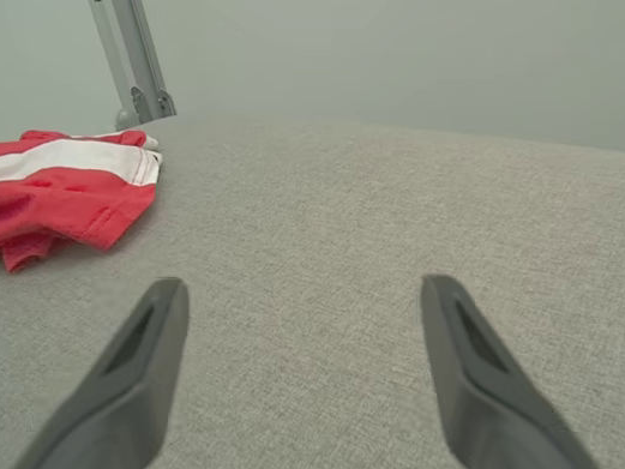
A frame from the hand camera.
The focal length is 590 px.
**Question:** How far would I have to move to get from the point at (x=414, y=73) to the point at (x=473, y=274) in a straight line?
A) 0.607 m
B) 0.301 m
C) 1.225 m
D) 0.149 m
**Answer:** A)

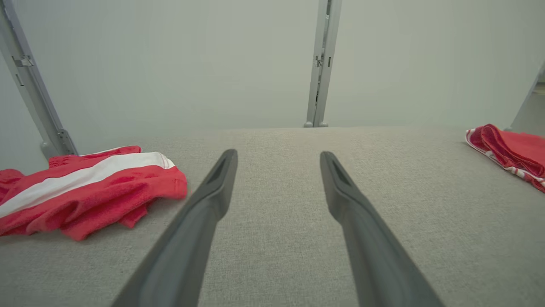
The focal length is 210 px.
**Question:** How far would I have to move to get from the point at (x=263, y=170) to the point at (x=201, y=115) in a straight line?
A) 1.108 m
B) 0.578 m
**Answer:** B)

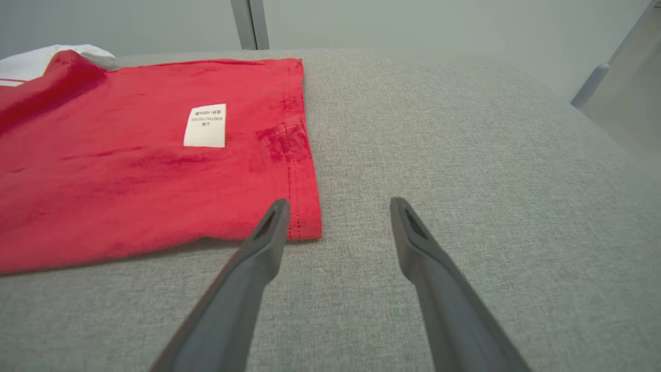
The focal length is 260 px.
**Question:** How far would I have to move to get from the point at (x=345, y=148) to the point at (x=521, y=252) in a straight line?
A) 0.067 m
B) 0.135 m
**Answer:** B)

